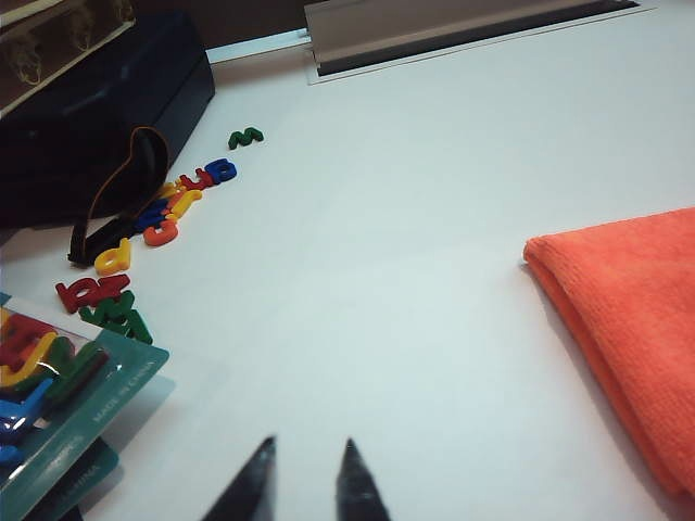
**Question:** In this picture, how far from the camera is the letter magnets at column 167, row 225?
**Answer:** 36.8 centimeters

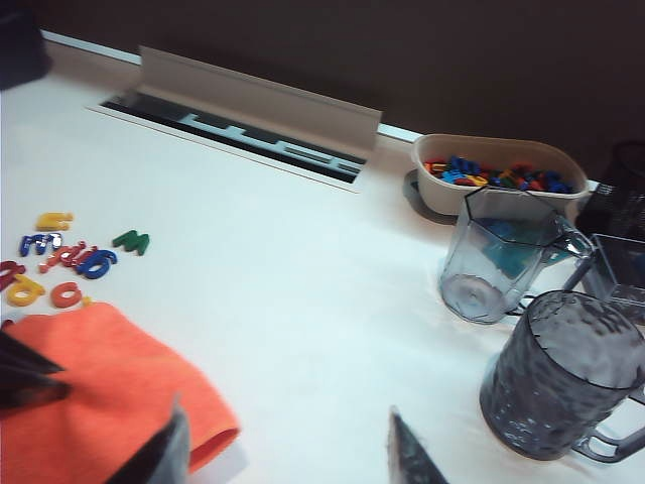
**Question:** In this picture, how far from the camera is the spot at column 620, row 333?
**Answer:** 30.7 centimeters

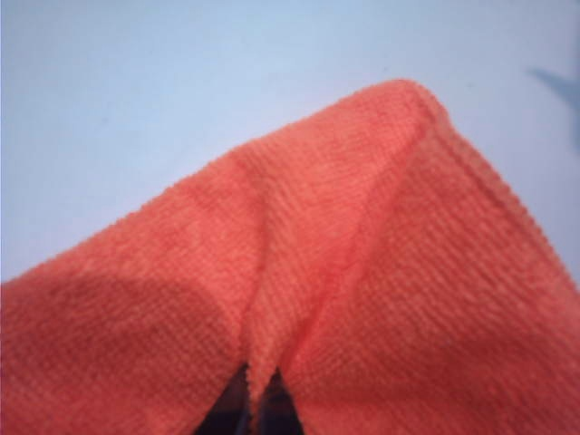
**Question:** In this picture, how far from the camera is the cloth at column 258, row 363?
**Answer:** 9.5 centimeters

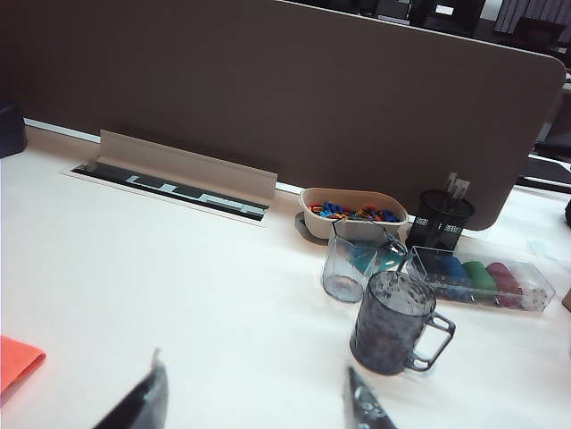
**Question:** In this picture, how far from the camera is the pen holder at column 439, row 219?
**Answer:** 68.3 centimeters

